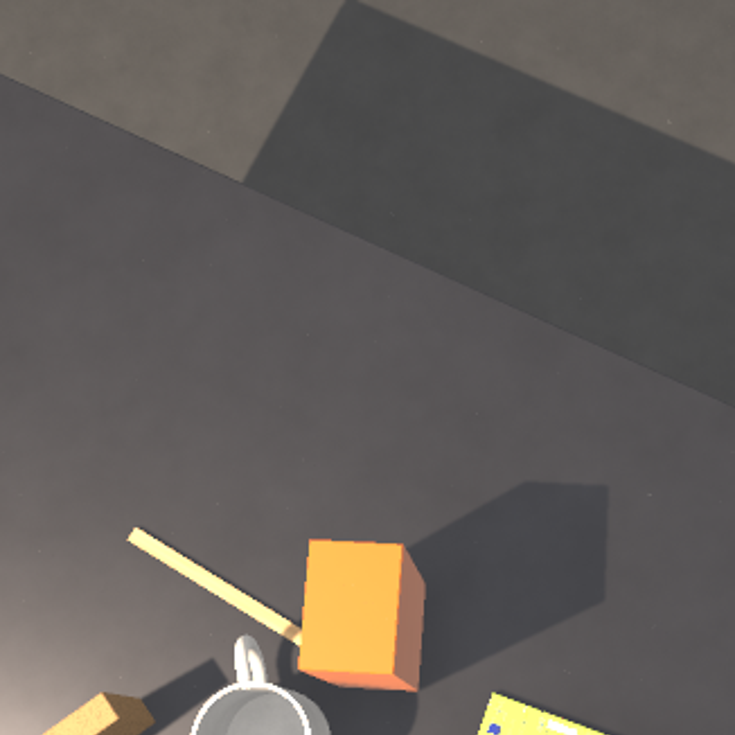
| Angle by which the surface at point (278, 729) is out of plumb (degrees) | 90 |
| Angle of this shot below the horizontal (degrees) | 73 |
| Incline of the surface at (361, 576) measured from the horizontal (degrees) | 0 |
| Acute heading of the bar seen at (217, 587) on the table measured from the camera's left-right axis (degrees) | 32 |
